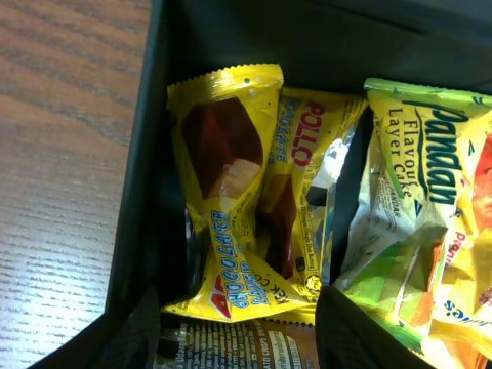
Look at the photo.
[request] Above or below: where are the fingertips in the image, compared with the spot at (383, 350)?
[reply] above
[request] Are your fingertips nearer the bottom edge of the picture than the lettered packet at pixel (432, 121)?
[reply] yes
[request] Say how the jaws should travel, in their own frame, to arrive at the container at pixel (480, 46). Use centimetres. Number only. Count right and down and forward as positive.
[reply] [7.5, -6.6, 3.8]
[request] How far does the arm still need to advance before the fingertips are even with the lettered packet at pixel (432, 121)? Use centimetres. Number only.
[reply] 5.9
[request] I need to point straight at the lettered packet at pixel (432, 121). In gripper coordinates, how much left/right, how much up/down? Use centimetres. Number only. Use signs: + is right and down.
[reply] [7.9, -3.7]
